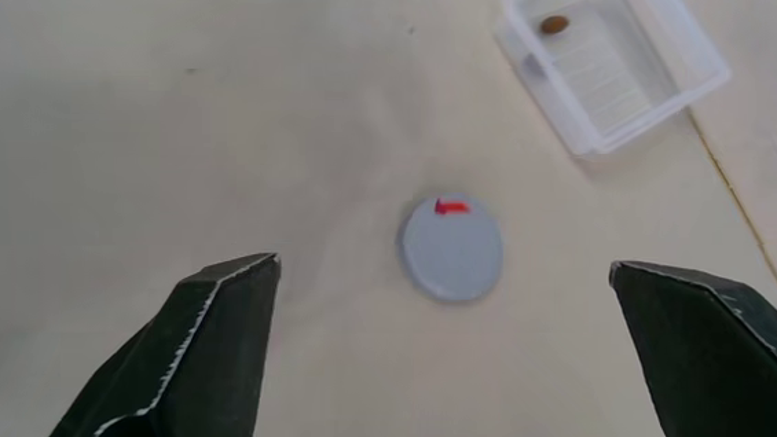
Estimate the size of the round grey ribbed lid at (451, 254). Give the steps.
True span ≈ 4.7 cm
Edges: (443, 195), (458, 301)
Apparent span = √((458 − 443)² + (301 − 195)²) = 107 px
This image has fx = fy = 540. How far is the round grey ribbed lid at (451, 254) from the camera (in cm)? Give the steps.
Distance = focal length × true span / apparent span = 540 × 4.7 / 107 = 23.7 cm
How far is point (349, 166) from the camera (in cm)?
23.0
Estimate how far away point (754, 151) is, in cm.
35.1
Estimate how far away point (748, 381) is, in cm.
6.6
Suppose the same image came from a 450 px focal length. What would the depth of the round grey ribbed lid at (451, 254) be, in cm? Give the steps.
Distance = focal length × true span / apparent span = 450 × 4.7 / 107 = 19.8 cm
